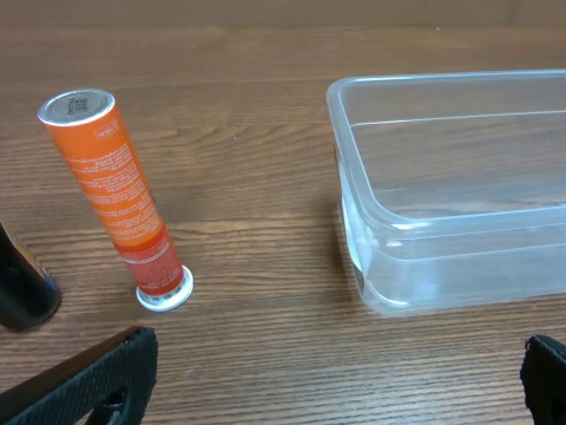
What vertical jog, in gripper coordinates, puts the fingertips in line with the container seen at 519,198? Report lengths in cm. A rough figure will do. down by 6 cm
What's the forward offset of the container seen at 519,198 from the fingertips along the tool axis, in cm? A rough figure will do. 23 cm
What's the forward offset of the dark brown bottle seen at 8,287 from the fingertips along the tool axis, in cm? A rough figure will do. 9 cm
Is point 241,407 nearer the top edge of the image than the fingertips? no
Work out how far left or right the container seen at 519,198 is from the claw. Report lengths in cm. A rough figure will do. right by 15 cm
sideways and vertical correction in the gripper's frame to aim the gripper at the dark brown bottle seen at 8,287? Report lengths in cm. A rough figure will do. left by 18 cm, down by 5 cm
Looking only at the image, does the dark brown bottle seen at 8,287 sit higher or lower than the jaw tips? higher
